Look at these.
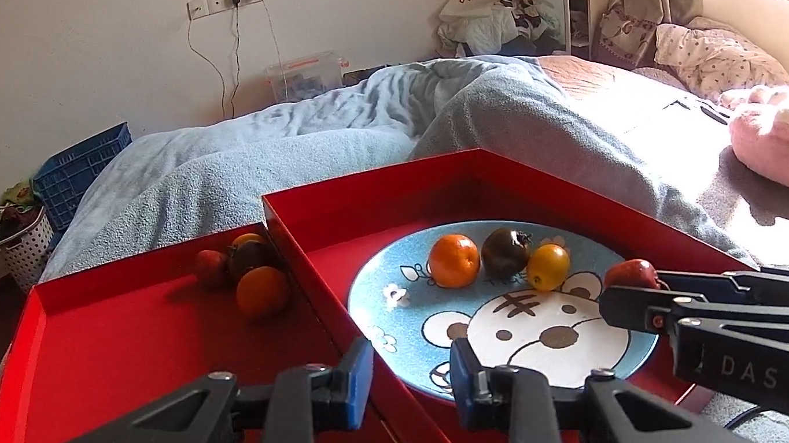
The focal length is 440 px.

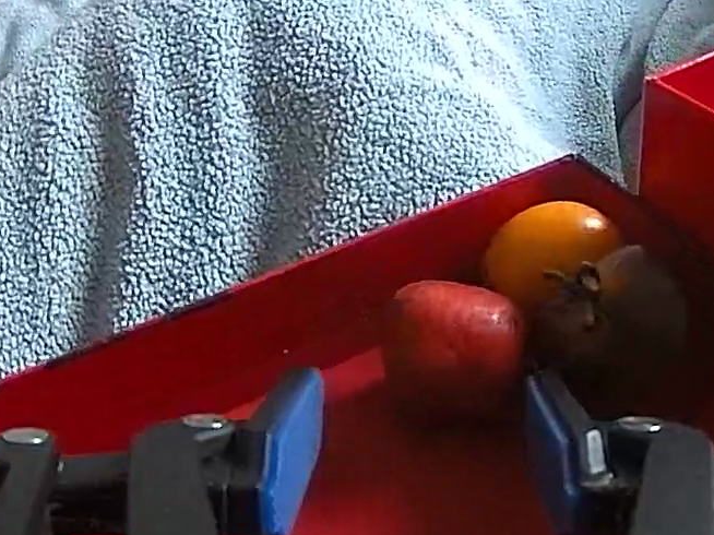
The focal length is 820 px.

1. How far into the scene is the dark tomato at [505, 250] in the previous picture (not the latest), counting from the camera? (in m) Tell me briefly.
0.323 meters or so.
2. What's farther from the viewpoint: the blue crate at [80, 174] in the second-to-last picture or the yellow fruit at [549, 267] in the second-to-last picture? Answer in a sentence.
The farther one is the blue crate.
